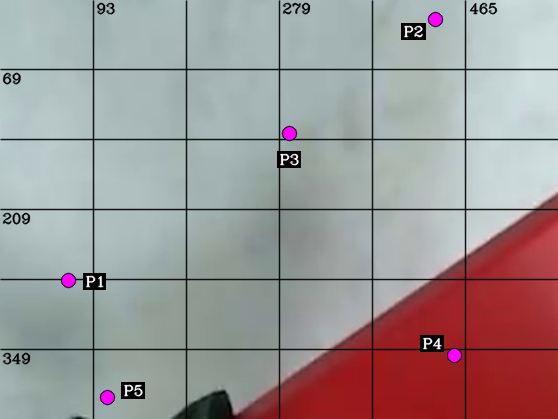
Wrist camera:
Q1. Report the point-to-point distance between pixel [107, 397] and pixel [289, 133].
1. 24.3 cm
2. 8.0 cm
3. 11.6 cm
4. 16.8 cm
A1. 2.

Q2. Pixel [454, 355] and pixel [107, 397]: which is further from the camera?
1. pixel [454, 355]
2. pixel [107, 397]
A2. 2.

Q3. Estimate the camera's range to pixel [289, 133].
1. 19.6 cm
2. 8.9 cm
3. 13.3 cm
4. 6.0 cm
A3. 1.

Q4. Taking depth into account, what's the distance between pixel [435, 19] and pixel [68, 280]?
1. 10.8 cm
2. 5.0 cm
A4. 1.

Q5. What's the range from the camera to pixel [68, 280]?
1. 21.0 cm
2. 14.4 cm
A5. 1.

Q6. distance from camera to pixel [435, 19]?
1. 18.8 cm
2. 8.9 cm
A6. 1.

